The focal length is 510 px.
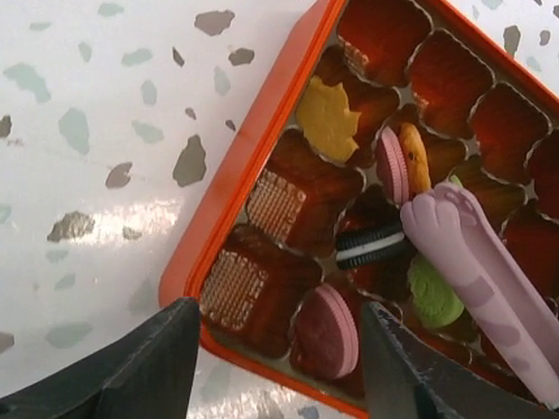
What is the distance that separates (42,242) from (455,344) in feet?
0.613

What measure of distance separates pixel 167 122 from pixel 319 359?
0.414 ft

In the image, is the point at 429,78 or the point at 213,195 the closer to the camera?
the point at 213,195

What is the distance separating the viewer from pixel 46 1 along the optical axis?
0.730 feet

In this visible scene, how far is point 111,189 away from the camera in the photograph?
0.735 ft

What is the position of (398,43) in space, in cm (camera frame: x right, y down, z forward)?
(5.9, -8.3, 25.3)

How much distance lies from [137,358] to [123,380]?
0.036ft

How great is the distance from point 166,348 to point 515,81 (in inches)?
8.78

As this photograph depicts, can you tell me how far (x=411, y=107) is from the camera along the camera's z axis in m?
0.230

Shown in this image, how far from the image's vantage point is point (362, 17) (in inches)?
9.83

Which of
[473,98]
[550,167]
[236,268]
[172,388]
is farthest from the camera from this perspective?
[550,167]

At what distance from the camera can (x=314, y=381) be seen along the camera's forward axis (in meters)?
0.195

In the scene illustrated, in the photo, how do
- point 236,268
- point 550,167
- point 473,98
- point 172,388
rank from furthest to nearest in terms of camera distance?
point 550,167
point 473,98
point 236,268
point 172,388

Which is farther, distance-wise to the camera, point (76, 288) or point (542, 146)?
point (542, 146)

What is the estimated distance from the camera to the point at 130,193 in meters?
0.227

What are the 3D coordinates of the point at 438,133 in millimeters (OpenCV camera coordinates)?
(76, -37, 241)

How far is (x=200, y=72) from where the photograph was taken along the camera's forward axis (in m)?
0.245

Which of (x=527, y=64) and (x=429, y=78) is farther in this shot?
(x=527, y=64)

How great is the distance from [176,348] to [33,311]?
12.1cm

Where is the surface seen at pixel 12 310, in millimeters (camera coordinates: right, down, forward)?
(-106, 40, 205)

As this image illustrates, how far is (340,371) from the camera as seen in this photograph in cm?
20.8

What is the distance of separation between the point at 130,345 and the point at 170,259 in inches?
4.97

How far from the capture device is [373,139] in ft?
0.749
